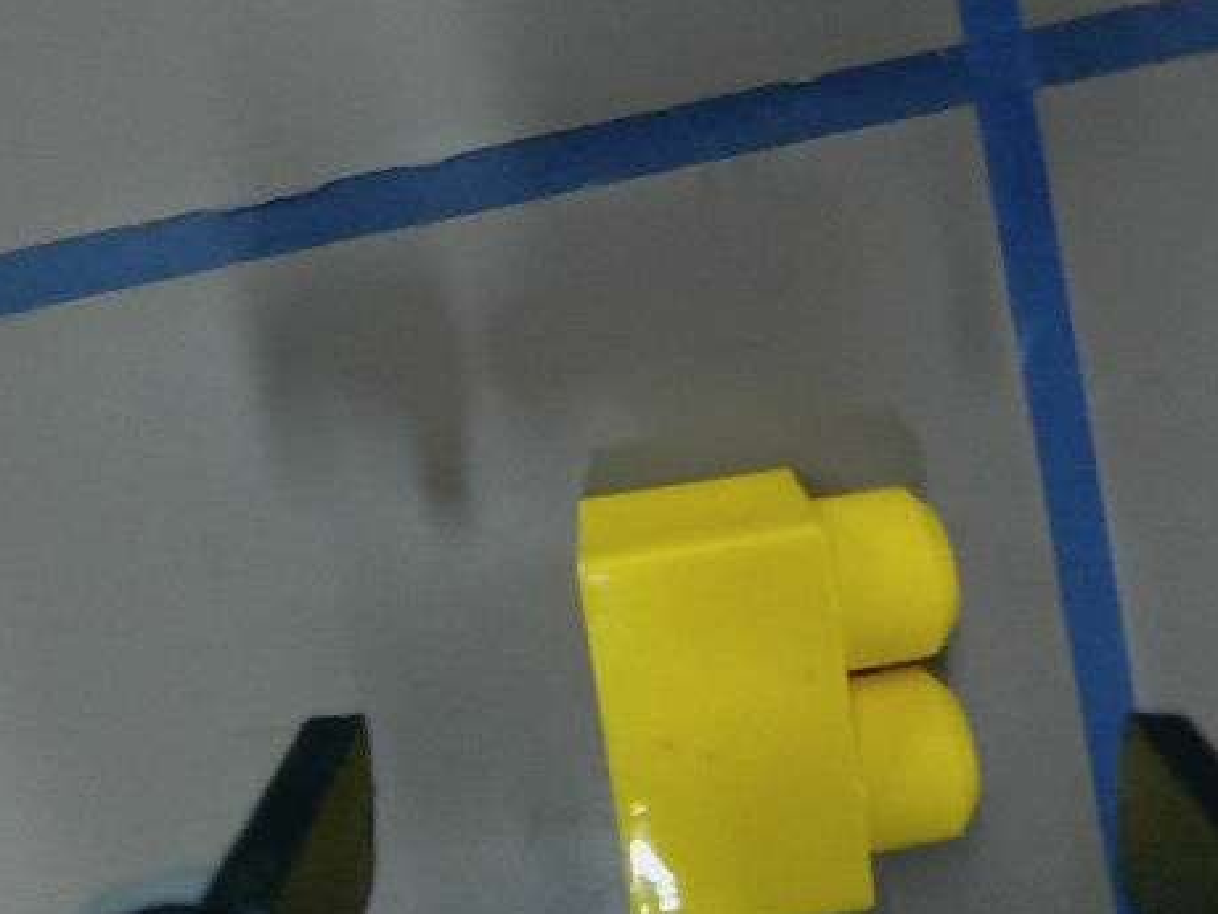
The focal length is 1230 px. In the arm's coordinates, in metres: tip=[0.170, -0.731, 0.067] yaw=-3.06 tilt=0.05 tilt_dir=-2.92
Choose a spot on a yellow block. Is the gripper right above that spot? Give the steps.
Yellow block: at (737, 600)
Going straight down, the gripper lands at: (733, 658)
Error right in the picture ≈ 0.001 m
Error up in the picture ≈ 0.009 m
Picture right, in the arm's axes = (cos(yaw), sin(yaw)) = (cos(-3.06), sin(-3.06)) = (-0.997, -0.082)
Picture up, in the arm's axes = (-sin(yaw), cos(yaw)) = (0.082, -0.997)
Move = error right · picture right + error up · picture up = 0.001 · (-0.997, -0.082) + 0.009 · (0.082, -0.997) = (0.000, -0.009) m
Target = tip + move = (0.170, -0.731) + (0.000, -0.009) = (0.170, -0.740) m
Length of the move = √(0.000² + (-0.009)²) = 0.009 m
Lined up (within 0.02 m)? 0.009 < 0.02, so yes
